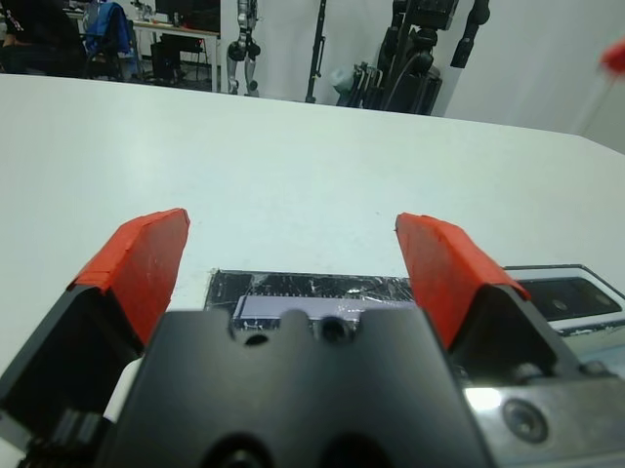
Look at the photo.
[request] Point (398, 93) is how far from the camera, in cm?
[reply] 151.1 cm
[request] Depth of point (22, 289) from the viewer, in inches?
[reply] 5.9 in
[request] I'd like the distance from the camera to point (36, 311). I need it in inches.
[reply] 5.5 in
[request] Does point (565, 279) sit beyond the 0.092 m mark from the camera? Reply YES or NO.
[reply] YES
